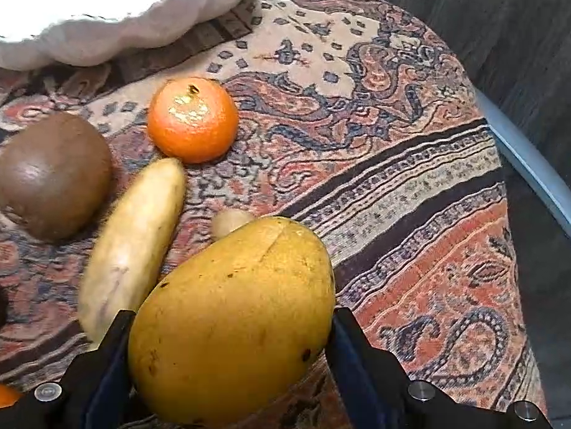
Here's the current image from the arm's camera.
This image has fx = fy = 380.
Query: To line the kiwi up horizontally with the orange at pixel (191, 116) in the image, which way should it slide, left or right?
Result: right
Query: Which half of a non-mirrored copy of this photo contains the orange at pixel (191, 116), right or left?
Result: left
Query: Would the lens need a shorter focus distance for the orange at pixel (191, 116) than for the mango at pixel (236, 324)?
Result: no
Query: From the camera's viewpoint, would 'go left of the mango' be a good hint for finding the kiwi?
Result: yes
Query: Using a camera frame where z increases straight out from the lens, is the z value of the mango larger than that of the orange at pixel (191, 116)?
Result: no
